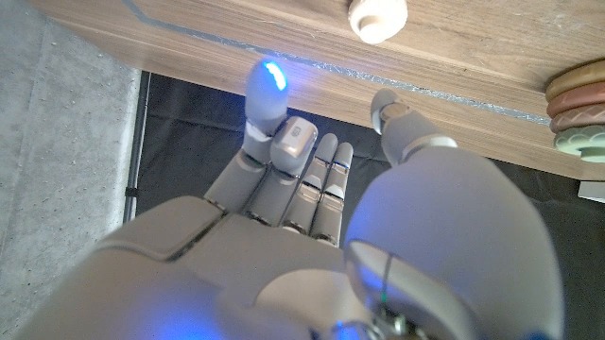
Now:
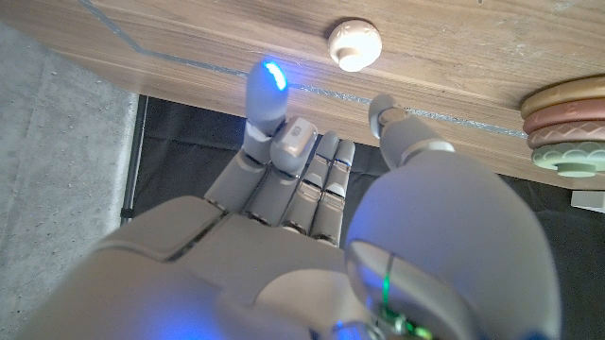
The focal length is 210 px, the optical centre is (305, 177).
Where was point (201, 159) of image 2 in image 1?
[206, 139]
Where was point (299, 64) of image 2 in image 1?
[313, 37]
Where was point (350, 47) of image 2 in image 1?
[373, 15]
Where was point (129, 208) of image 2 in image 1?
[134, 187]
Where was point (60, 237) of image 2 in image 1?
[67, 214]
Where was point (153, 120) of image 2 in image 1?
[157, 97]
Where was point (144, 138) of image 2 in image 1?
[147, 116]
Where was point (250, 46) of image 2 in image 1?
[262, 15]
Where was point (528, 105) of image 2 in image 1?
[556, 85]
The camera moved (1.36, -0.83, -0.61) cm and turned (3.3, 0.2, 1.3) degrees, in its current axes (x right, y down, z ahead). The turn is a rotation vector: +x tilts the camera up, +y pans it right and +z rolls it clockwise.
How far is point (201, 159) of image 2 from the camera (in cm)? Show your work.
In image 1: (206, 139)
Lens distortion: small
Without the rotation = (206, 139) rotated by (-3.3, -0.2, -1.3) degrees = (205, 154)
Disparity in y = 154 - 159 = -5 px, too small to triangulate
Depth by eye ≈ 60.6 cm
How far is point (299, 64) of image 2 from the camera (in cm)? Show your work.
In image 1: (313, 37)
Lens distortion: small, but non-square pixels can throw off triangulation
Depth by eye ≈ 26.8 cm
